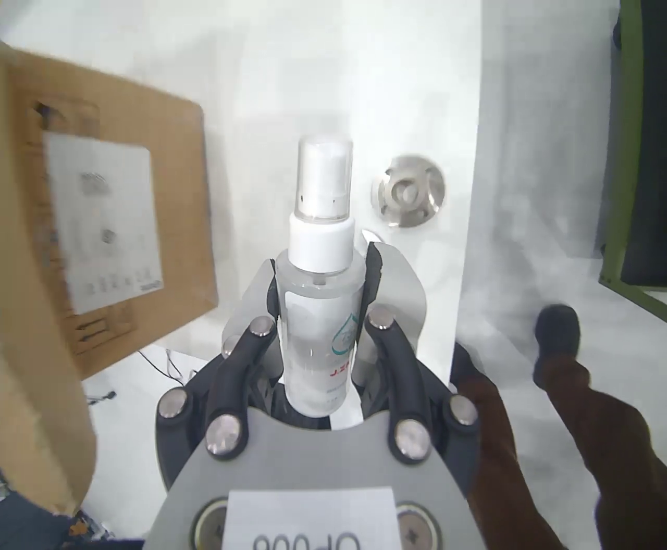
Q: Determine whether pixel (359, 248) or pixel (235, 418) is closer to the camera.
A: Pixel (235, 418).
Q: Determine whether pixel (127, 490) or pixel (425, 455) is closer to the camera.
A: Pixel (425, 455).
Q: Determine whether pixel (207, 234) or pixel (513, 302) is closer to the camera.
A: Pixel (207, 234).
